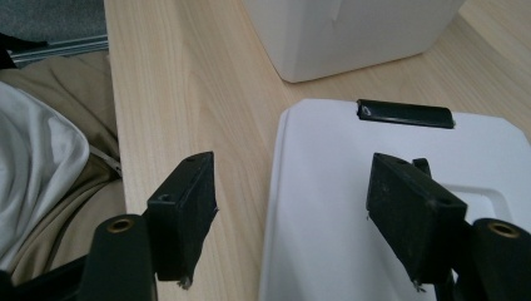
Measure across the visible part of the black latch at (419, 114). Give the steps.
Actual size ≈ 6.7 cm
Edge pixels: (359, 109), (452, 118)
Apparent size = sqrt((452 - 359)^2 + (118 - 109)^2) = 93 px
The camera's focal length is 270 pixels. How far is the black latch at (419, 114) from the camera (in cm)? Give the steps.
Distance from the camera = focal length * actual size / apparent size = 270 * 6.7 / 93 = 19.5 cm
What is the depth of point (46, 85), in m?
0.330
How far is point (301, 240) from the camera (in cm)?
15.5
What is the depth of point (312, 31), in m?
0.191
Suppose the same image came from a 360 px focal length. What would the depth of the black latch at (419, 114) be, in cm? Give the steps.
Distance from the camera = focal length * actual size / apparent size = 360 * 6.7 / 93 = 25.9 cm
